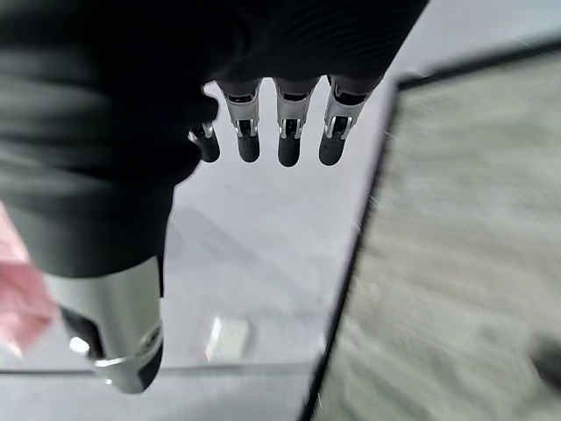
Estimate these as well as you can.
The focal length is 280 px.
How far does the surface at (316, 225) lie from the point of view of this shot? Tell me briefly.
Measured from the camera, the surface at (316, 225) is 77.4 centimeters away.

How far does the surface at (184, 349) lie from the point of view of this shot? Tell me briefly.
From the viewpoint of this photo, the surface at (184, 349) is 60.4 centimeters away.

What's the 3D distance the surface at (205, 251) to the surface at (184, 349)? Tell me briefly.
A string stretched from the surface at (205, 251) to the surface at (184, 349) would measure 21.7 centimeters.

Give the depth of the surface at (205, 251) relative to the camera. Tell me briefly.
The distance from the camera to the surface at (205, 251) is 62.0 centimeters.

